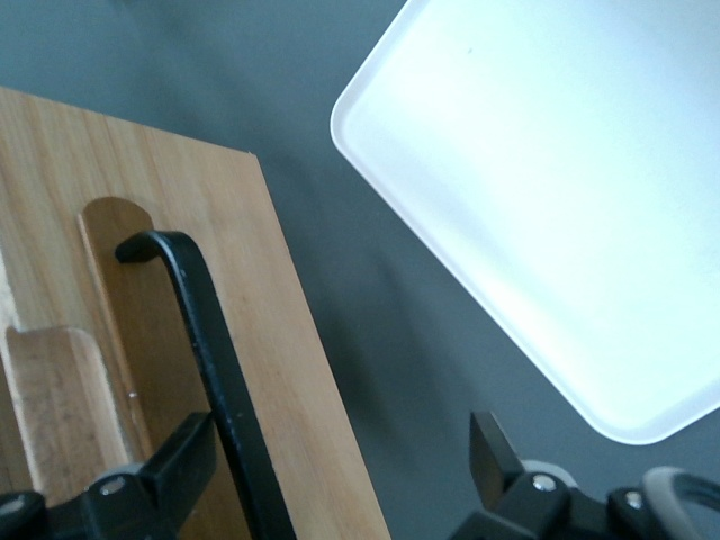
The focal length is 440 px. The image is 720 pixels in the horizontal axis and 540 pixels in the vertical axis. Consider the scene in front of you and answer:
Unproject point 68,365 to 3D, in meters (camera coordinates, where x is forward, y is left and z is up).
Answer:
(0.146, 0.101, -0.032)

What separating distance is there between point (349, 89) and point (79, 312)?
317 millimetres

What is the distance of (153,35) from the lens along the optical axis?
1.712ft

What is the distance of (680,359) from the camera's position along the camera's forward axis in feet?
0.98

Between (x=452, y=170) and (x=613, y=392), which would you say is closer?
(x=613, y=392)

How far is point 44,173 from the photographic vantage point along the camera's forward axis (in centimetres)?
16.3

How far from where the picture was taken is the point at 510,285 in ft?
1.15

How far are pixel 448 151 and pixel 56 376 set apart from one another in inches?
12.34

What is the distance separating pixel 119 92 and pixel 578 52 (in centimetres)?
54.1

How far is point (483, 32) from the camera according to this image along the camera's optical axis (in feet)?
1.13

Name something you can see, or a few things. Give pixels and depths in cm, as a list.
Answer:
- black bar (219, 372): 14.2 cm

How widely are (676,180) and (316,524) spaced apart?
0.31 metres

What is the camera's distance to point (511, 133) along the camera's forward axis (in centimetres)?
34.1

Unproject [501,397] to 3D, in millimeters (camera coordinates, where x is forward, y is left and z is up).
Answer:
(365, -115, -107)

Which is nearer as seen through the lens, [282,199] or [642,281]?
[642,281]

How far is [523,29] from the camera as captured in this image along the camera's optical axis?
33.0 centimetres

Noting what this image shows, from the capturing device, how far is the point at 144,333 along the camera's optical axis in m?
0.17

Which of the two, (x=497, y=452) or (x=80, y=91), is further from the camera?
(x=80, y=91)
